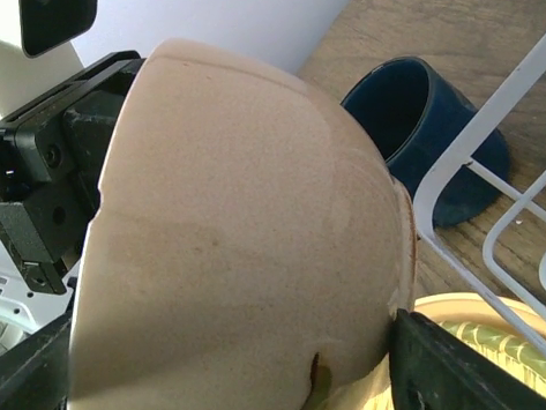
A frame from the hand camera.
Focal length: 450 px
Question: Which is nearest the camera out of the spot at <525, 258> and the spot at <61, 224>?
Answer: The spot at <61, 224>

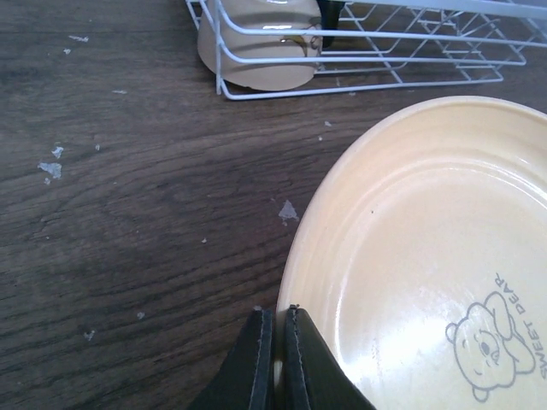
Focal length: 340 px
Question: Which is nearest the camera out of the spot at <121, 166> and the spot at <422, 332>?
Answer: The spot at <422, 332>

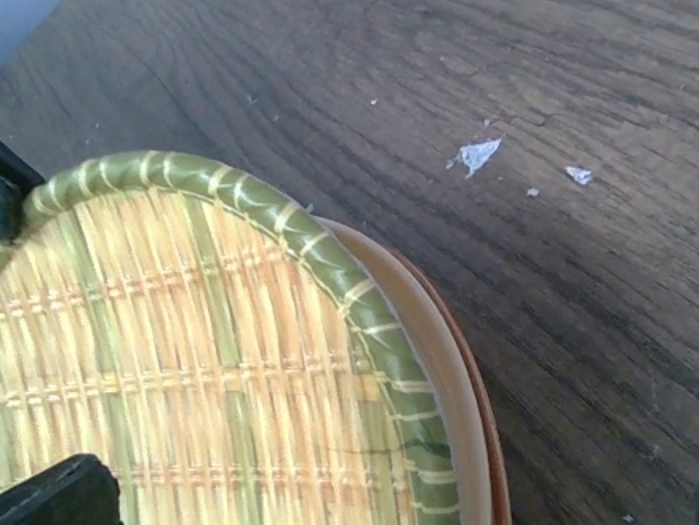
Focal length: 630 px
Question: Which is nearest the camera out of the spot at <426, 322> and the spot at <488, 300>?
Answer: The spot at <426, 322>

